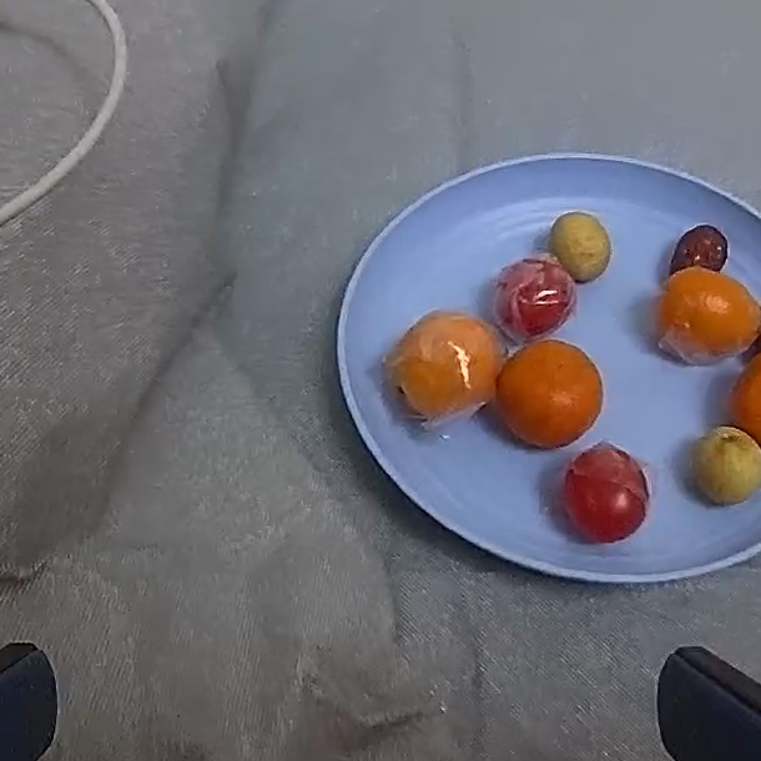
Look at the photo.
Q1. Should a rope on the orange at (x=547, y=392) be pulled rightwards to centre it in the frame?
A1. No

Q2. Suppose the blue plate at (x=442, y=251) and the orange at (x=547, y=392) traded containers that were each made to measure. Which would end up not fitting, the blue plate at (x=442, y=251) or the orange at (x=547, y=392)?
A2. The blue plate

